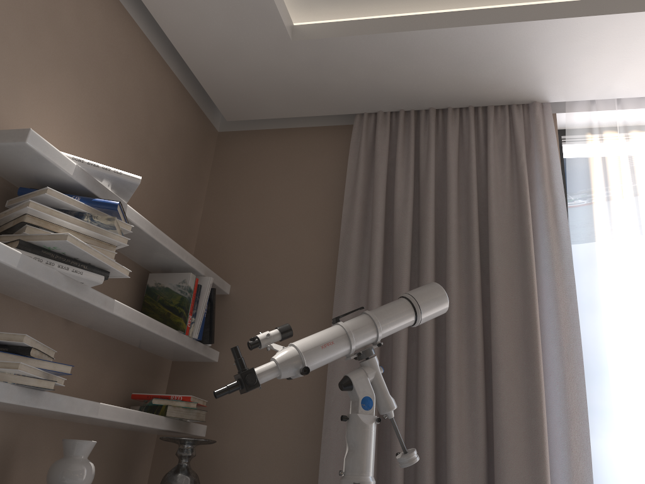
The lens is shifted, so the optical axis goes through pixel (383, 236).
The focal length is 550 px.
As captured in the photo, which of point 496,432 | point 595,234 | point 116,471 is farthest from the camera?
point 595,234

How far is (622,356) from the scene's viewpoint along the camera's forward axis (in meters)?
2.21

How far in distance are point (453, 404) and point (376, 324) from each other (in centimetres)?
61

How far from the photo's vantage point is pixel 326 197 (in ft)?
9.28

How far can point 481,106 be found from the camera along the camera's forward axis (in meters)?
2.78

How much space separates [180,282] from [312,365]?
0.98m

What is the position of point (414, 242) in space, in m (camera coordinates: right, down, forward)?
(0.14, 0.03, 2.59)

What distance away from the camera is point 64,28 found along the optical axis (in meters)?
1.97

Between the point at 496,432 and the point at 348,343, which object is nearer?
the point at 348,343

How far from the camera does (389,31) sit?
2.36 metres

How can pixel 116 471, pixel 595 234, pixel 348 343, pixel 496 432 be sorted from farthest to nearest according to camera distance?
pixel 595 234, pixel 116 471, pixel 496 432, pixel 348 343

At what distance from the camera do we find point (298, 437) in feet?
7.77

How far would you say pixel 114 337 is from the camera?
218 cm

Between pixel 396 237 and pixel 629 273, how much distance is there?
1.00 m

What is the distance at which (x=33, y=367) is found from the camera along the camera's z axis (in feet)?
4.78

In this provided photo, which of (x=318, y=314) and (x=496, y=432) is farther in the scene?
(x=318, y=314)

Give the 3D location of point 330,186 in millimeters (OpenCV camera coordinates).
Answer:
(-273, -255, 2851)

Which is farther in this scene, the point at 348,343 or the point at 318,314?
the point at 318,314

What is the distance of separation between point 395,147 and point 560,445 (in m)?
1.57

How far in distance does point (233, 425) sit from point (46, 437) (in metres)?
0.77

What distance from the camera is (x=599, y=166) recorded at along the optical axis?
261 cm

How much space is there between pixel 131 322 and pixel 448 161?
5.04 ft

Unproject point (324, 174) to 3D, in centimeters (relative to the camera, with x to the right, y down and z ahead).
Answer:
(-31, -32, 289)
